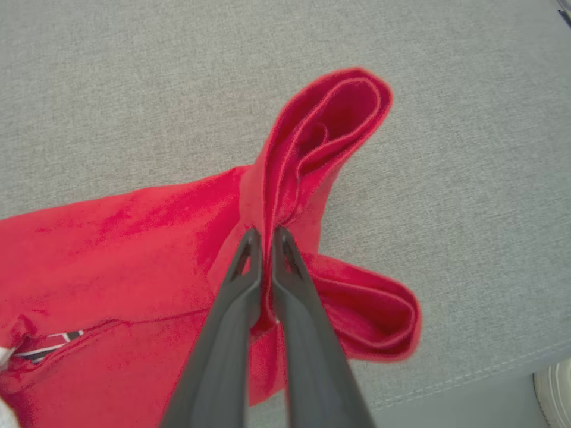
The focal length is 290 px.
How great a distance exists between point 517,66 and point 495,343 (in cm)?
20.1

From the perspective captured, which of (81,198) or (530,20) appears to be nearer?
(81,198)

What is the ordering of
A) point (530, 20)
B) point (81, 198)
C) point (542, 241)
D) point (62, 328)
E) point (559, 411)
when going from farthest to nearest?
point (559, 411) → point (530, 20) → point (542, 241) → point (81, 198) → point (62, 328)

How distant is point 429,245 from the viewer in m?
0.20

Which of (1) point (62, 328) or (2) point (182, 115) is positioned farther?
(2) point (182, 115)

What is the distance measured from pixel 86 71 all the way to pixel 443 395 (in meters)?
0.33

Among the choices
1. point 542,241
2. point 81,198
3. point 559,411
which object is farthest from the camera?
point 559,411

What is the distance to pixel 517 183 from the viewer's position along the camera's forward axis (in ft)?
0.68

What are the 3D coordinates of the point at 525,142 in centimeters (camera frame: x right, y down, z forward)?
(16.6, -5.0, 21.5)

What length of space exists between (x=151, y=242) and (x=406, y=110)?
0.19 meters

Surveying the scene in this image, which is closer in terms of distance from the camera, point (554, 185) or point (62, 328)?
point (62, 328)

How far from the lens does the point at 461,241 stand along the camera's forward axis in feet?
0.65

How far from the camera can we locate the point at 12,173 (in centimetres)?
17.7

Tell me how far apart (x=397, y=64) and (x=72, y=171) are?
24.1cm

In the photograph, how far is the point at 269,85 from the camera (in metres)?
0.21

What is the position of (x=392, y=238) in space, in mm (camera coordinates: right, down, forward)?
(67, 16, 193)

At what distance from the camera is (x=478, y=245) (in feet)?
0.65

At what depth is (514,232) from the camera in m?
0.20

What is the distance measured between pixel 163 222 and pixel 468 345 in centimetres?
20.2

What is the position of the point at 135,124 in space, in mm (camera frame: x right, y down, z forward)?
(-103, -62, 192)

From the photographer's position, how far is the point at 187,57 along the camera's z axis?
210 mm

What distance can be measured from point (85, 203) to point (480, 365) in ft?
0.88

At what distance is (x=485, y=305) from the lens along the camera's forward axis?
0.634 feet
